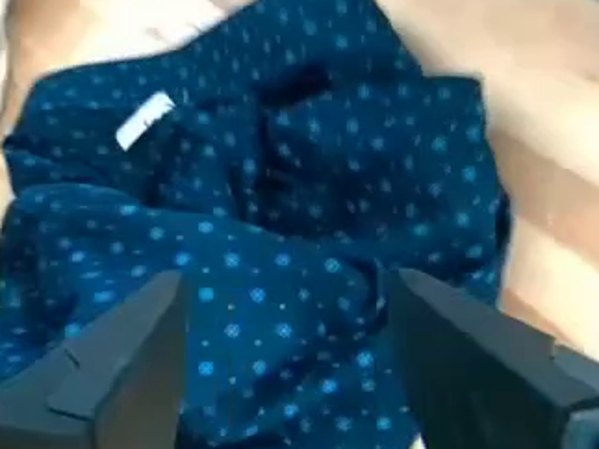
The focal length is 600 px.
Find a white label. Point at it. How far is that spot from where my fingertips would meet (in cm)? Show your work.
Where the fingertips would meet: pixel (295, 296), depth ≈ 10.9 cm
White label: pixel (156, 106), depth ≈ 28.5 cm
Forward = object depth − fingertip depth = 28.5 − 10.9 = 17.6 cm
Right of the fingertips ≈ -4.8 cm
Down from the fingertips ≈ -6.0 cm
Straight-line distance = √(forward² + right² + down²) = √(17.6² + (-4.8)² + (-6.0)²) = 19.2 cm
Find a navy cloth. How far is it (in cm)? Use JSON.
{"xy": [308, 180], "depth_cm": 25.3}
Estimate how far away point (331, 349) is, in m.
0.23
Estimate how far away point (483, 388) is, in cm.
7.3
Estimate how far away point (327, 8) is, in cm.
26.0
